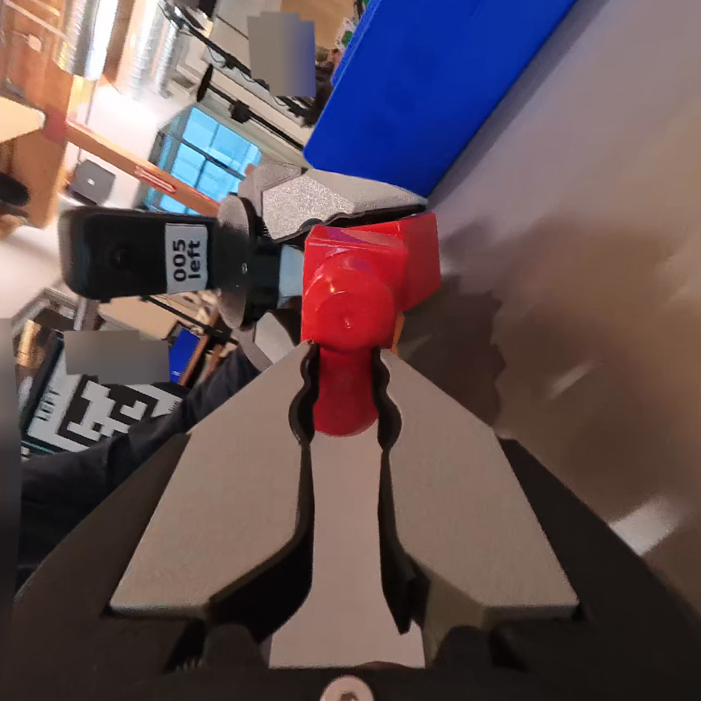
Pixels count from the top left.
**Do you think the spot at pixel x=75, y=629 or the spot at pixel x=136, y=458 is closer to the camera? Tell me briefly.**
The spot at pixel x=75, y=629 is closest.

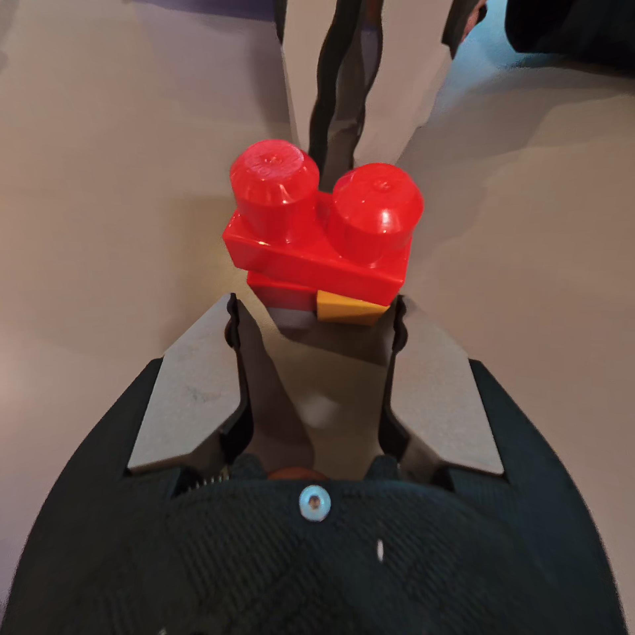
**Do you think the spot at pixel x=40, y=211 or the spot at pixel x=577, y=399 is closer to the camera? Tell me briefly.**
The spot at pixel x=577, y=399 is closest.

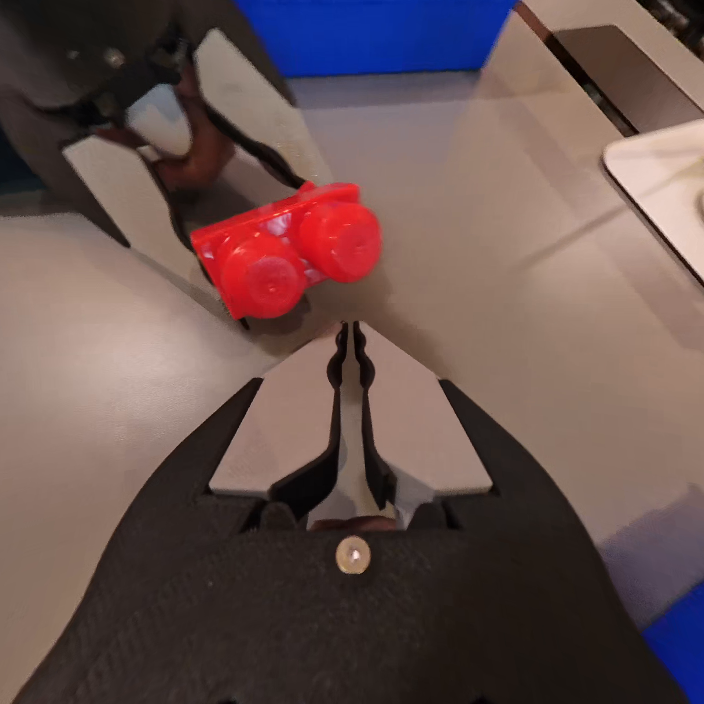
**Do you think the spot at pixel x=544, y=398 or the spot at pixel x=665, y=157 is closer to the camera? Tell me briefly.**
The spot at pixel x=544, y=398 is closest.

